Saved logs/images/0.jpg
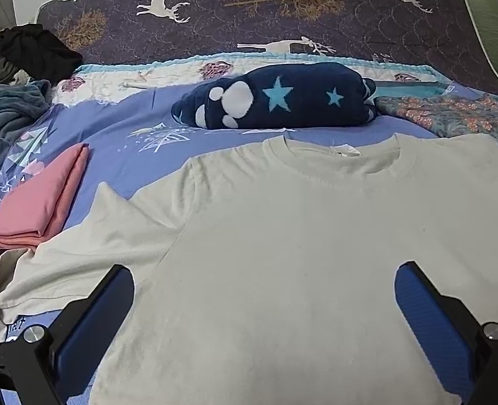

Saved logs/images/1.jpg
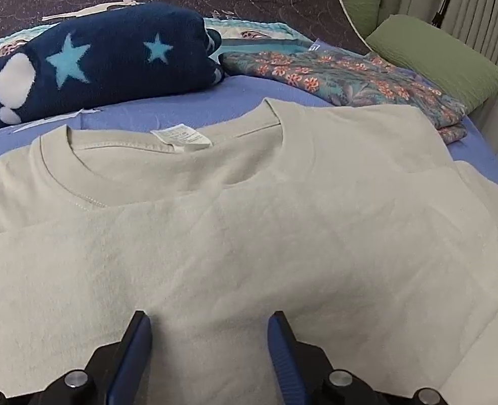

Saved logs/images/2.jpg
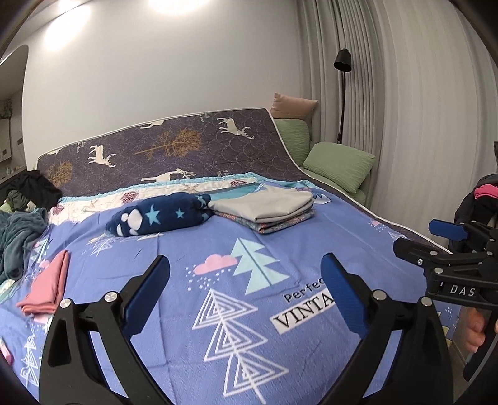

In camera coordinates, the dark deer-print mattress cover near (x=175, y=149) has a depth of 114 cm.
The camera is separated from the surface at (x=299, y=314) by 25 cm.
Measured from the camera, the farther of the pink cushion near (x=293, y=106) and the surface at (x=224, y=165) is the pink cushion near (x=293, y=106).
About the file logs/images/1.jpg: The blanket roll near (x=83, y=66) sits 25 cm from the camera.
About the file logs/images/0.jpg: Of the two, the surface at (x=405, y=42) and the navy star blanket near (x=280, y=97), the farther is the surface at (x=405, y=42).
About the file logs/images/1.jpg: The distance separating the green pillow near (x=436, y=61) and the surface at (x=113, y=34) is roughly 108 cm.
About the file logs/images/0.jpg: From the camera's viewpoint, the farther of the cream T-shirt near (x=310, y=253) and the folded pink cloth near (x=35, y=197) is the folded pink cloth.
